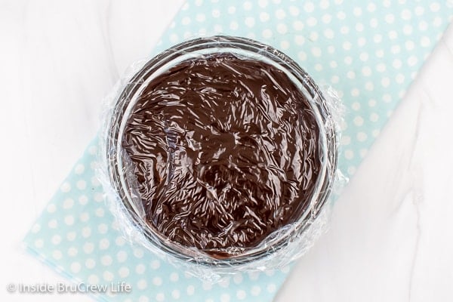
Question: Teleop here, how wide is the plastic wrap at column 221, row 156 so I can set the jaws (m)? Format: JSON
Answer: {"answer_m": 0.190}

